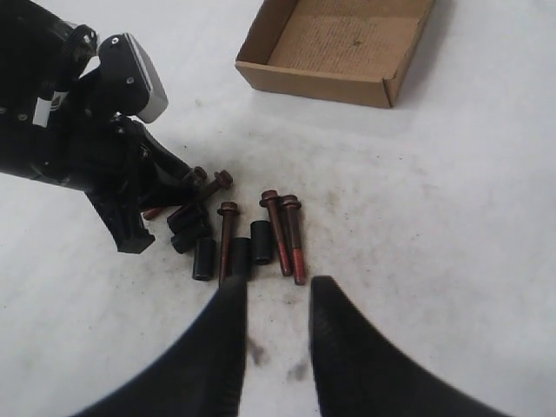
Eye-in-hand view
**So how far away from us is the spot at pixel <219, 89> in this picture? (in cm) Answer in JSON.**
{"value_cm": 46.6}

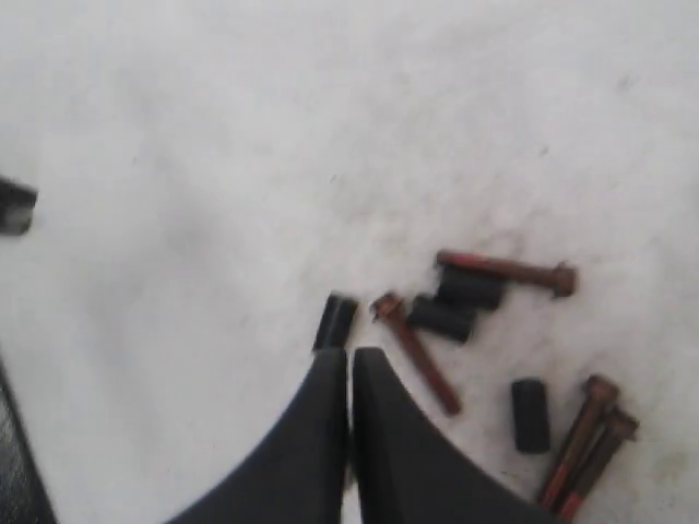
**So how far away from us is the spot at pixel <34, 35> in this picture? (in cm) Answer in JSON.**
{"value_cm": 35.1}

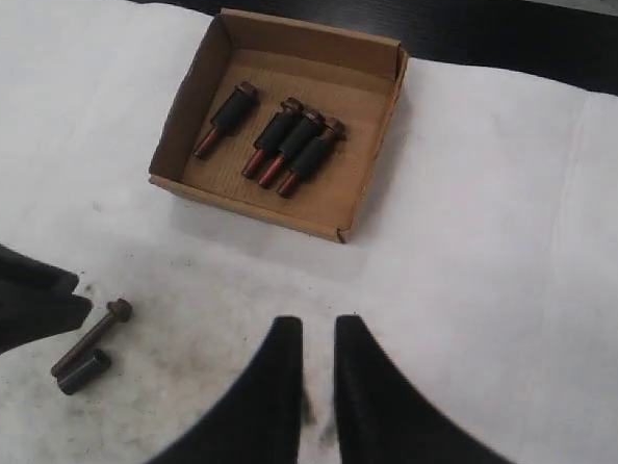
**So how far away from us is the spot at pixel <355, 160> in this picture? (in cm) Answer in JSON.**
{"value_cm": 40.0}

